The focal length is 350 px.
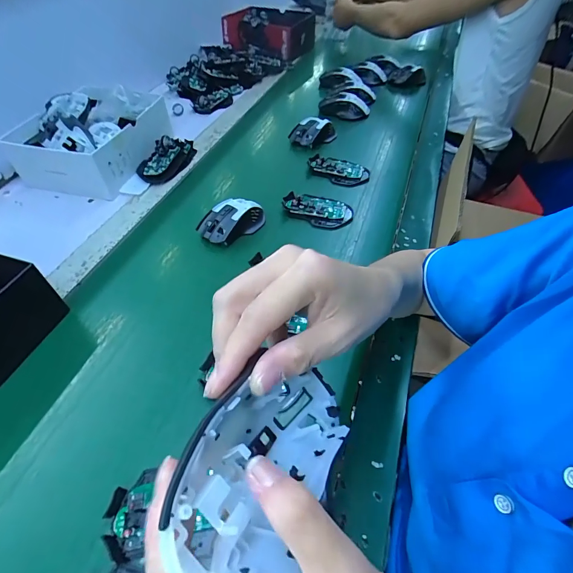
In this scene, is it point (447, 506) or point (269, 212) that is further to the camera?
point (269, 212)

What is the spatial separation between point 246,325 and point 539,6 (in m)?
0.990

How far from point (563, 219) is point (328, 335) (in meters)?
0.204

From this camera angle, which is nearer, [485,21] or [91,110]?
[91,110]

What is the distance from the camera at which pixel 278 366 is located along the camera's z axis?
0.166 meters

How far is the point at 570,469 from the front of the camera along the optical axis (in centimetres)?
18.5

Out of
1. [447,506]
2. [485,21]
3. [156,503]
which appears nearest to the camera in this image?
[156,503]

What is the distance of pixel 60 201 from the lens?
63.4cm

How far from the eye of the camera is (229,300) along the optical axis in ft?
0.589

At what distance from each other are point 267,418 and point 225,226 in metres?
0.380

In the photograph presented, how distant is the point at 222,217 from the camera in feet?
1.738

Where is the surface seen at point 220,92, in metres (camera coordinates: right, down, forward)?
(-0.167, -0.492, 0.890)

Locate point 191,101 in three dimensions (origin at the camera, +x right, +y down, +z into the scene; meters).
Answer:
(-0.245, -0.476, 0.901)

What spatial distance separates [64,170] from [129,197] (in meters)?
0.109

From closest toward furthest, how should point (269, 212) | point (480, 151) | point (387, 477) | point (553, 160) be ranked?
point (387, 477)
point (269, 212)
point (480, 151)
point (553, 160)

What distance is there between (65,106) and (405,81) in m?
0.781

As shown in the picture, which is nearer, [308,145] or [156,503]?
[156,503]

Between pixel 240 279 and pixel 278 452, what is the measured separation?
95 millimetres

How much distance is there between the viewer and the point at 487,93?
0.848 metres

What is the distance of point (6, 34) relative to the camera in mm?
1358

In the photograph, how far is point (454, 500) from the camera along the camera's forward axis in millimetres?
231

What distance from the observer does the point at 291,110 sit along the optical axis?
99.6 centimetres

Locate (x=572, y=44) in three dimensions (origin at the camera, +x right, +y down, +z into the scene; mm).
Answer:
(1644, -1393, 2017)
